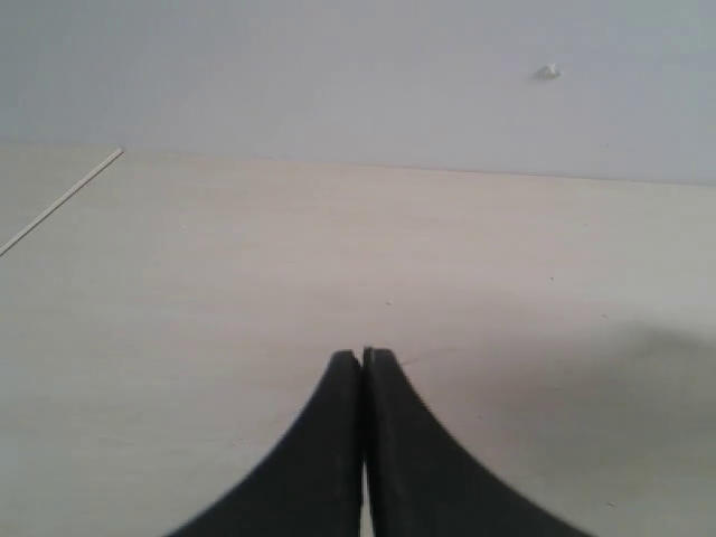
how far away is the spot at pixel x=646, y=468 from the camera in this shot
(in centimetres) Estimated at 32.4 centimetres.
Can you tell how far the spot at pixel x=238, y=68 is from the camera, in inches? The camera is 24.7 inches from the spot at pixel x=238, y=68.
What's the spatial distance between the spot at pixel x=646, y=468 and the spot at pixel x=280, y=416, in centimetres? Somewhere around 21.9 centimetres.
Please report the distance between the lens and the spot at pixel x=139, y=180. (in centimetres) Around 63.4 centimetres.
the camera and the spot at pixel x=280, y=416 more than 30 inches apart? no
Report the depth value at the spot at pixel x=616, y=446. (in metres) 0.336 metres from the camera.
